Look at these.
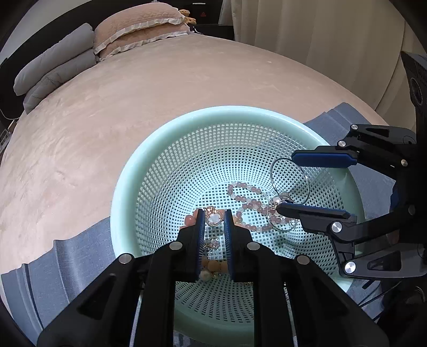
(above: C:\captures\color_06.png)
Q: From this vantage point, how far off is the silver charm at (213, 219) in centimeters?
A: 17
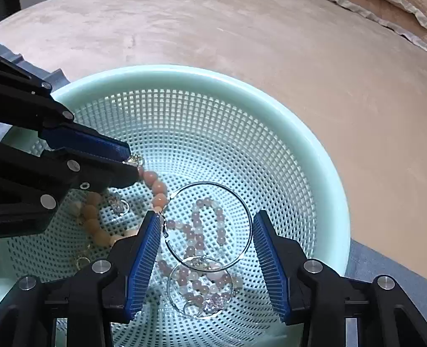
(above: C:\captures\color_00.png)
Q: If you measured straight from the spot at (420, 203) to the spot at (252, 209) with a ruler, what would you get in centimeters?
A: 22
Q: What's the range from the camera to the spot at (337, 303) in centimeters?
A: 6
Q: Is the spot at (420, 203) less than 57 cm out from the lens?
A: Yes.
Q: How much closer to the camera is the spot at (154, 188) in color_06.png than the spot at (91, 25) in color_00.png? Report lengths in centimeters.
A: 25
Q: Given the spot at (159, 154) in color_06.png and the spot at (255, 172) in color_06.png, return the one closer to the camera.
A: spot at (159, 154) in color_06.png
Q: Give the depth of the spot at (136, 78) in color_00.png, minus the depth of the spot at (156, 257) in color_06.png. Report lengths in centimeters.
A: 11
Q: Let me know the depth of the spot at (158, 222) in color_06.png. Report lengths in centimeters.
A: 14
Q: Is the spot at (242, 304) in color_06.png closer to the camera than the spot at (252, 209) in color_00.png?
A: Yes.
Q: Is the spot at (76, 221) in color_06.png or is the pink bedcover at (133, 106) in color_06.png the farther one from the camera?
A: pink bedcover at (133, 106) in color_06.png
